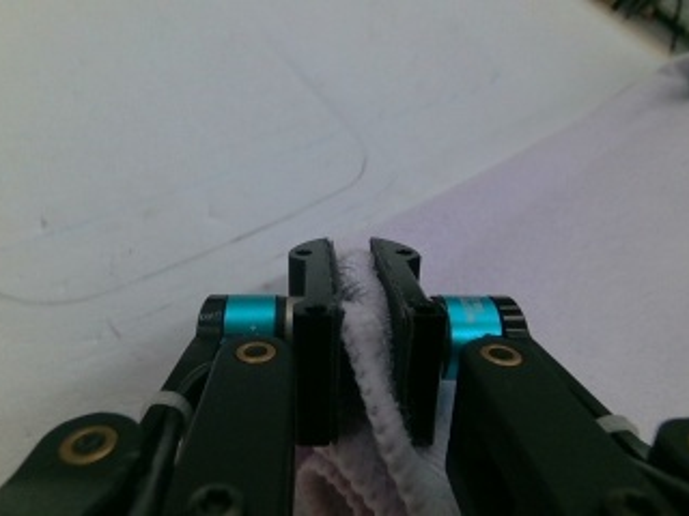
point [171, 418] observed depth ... 0.062 m
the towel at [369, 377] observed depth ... 0.090 m
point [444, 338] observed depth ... 0.083 m
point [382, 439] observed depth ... 0.086 m
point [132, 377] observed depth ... 0.110 m
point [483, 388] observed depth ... 0.067 m
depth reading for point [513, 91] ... 0.271 m
